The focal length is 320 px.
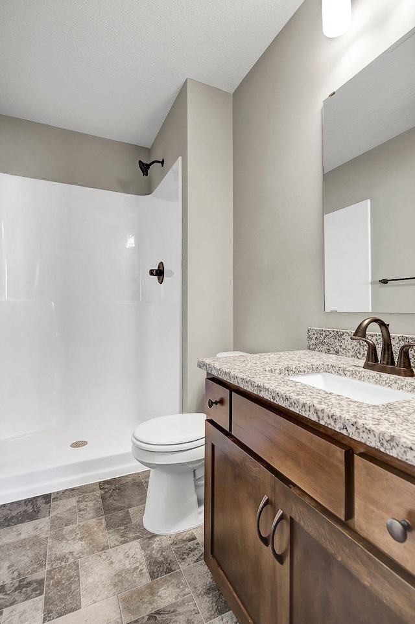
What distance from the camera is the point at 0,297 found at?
2.40 metres

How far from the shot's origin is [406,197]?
107 cm

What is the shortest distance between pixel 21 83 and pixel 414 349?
269 cm

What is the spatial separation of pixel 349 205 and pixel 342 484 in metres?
1.07

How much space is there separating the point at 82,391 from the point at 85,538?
1.35 m

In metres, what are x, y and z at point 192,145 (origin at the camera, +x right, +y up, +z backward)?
(-0.09, 1.04, -2.01)

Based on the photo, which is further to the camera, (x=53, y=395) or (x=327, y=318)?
(x=53, y=395)

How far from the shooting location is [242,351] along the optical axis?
2039mm

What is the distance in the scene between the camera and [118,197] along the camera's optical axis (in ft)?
9.17

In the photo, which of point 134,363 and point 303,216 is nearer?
point 303,216

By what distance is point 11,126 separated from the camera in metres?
2.46

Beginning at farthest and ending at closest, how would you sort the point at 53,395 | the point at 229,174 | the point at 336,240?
the point at 53,395, the point at 229,174, the point at 336,240

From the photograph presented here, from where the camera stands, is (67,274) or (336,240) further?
(67,274)

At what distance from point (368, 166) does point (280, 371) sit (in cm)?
84

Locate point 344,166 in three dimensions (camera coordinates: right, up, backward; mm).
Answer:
(553, 586, -1294)

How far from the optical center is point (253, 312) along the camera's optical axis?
193cm

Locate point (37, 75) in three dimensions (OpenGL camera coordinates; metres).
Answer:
(-1.06, 1.49, -2.01)

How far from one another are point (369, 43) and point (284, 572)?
171 centimetres

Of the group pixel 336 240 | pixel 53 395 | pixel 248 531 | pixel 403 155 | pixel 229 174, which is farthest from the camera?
pixel 53 395

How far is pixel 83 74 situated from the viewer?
6.59ft

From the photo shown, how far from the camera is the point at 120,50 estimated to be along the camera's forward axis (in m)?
1.83

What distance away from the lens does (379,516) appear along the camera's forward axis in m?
0.51

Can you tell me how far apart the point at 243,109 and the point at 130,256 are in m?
1.47
